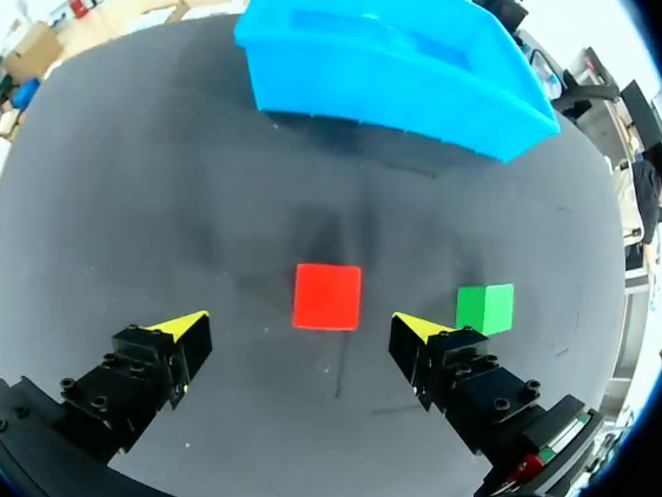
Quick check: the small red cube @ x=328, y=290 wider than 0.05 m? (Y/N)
N.
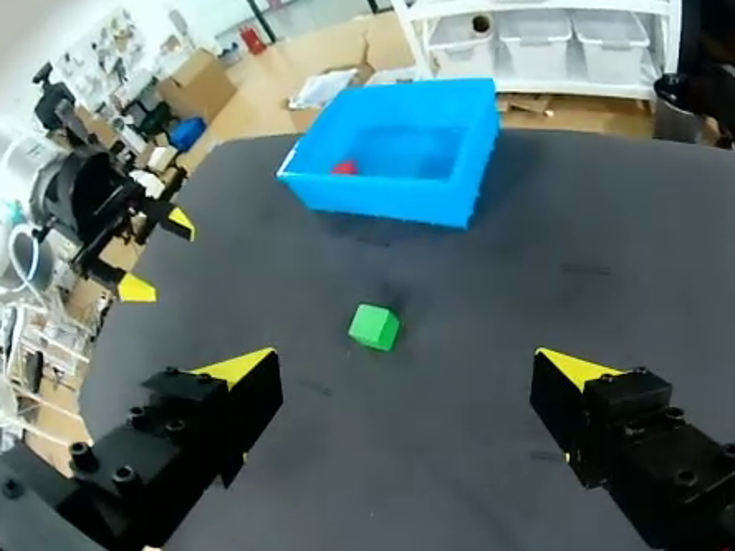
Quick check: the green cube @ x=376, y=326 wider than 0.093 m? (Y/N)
N.
